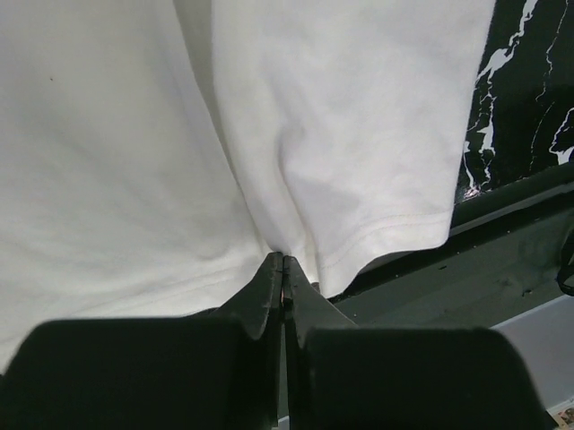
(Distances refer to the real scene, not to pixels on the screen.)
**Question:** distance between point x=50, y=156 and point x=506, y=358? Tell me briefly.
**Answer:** Somewhere around 14.0 cm.

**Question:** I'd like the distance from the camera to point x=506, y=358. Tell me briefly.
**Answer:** Looks like 3.1 cm.

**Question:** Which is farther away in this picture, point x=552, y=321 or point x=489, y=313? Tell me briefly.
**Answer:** Looks like point x=552, y=321.

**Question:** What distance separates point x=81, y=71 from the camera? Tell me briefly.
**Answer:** Roughly 10.8 cm from the viewpoint.

